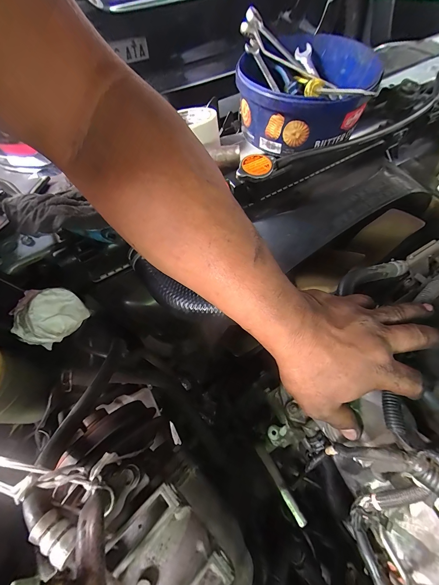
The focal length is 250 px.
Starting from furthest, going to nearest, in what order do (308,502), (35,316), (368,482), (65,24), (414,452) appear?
(308,502) → (368,482) → (35,316) → (414,452) → (65,24)

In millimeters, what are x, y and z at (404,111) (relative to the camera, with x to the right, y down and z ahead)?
(302, -296, 413)

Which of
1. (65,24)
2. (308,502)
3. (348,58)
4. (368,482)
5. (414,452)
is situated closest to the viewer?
(65,24)

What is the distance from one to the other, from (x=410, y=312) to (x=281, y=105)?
0.291m

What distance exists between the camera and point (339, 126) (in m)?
0.343

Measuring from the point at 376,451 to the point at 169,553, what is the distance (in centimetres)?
19.3

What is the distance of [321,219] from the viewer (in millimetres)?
338

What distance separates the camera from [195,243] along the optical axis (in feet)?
0.597

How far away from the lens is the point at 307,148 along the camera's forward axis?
0.364m

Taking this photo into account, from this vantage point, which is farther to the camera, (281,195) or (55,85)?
(281,195)

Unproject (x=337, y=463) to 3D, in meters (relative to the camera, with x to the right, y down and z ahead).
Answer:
(0.154, 0.223, 0.331)

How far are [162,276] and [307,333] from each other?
173mm

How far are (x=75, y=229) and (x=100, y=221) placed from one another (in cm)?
3.3

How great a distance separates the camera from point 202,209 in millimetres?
179

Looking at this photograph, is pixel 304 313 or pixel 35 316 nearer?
pixel 304 313

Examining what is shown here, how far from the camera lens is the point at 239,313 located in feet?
0.656

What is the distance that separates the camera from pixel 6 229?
0.334 meters

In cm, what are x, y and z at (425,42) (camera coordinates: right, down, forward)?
(45.2, -54.8, 55.5)

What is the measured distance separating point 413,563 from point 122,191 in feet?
1.490

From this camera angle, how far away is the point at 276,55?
1.285ft

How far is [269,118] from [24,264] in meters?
0.379

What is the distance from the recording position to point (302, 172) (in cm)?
39.5

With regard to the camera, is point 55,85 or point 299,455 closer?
point 55,85
